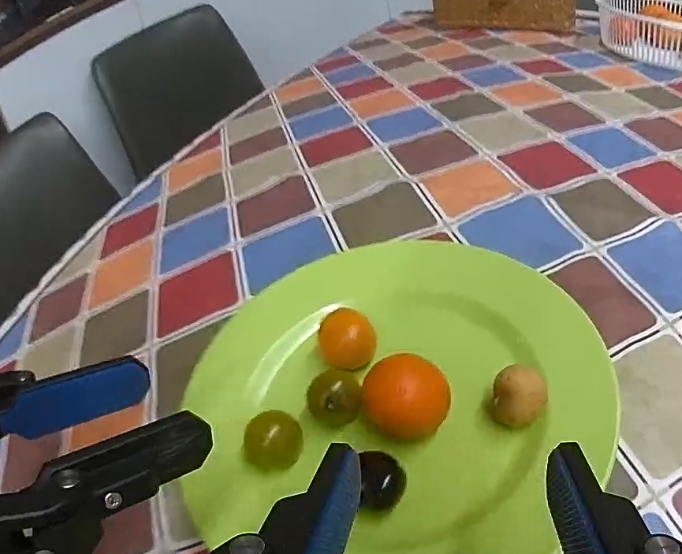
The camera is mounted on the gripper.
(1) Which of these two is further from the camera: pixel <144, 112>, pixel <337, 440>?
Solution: pixel <144, 112>
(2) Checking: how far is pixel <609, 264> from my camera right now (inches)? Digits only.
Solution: 10.7
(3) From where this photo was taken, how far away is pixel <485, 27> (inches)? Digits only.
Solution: 29.3
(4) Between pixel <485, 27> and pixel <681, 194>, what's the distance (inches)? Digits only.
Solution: 22.6
